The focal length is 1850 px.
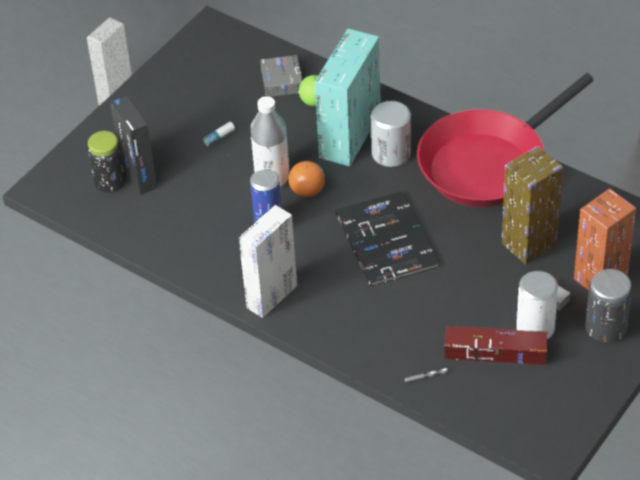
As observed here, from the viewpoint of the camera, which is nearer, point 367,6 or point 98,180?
point 98,180

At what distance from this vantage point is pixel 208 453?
13.800 feet

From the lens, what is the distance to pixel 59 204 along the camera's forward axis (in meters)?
3.518

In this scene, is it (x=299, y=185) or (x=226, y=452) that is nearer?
(x=299, y=185)

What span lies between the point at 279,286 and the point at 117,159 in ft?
1.387

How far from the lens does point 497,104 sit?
4.921 meters

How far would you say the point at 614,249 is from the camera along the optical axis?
10.620 feet

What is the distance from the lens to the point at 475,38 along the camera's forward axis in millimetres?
5097

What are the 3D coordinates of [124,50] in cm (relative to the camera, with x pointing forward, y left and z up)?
(482.9, 51.0, 49.4)

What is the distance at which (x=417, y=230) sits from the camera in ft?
11.238

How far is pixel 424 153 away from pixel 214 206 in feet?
1.353

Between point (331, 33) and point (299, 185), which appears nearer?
point (299, 185)

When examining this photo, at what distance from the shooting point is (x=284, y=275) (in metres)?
3.301

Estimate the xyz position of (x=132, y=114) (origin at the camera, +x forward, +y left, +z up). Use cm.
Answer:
(342.5, 34.7, 23.2)

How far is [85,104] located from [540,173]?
6.686ft

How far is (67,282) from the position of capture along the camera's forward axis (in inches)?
179.72

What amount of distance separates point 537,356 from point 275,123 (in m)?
0.650

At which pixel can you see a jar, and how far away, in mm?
[608, 305], 3165 mm
